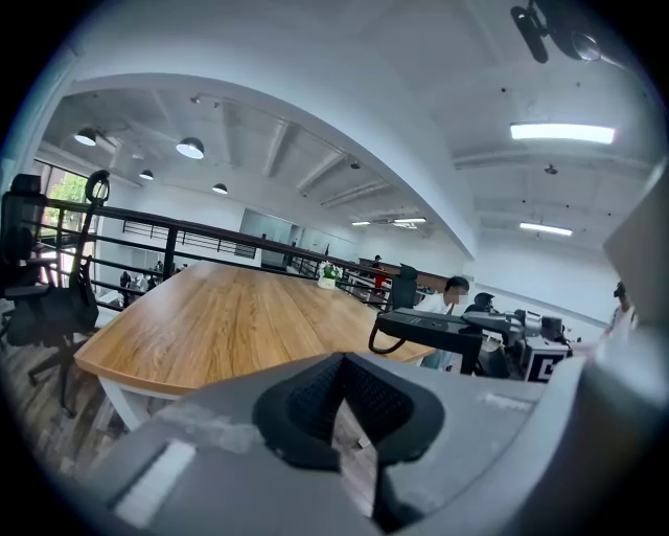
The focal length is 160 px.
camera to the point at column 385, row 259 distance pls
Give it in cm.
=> I'd estimate 565.6 centimeters.
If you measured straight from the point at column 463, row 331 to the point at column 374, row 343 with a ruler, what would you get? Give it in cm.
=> Best guess: 32.9 centimeters.
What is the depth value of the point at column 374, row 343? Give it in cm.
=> Depth: 49.5 centimeters.
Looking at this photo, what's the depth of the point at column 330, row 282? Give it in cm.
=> About 111.9 centimeters.
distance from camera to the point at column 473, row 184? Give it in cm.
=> It's 247.0 centimeters away.
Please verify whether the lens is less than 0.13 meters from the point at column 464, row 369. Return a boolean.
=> false
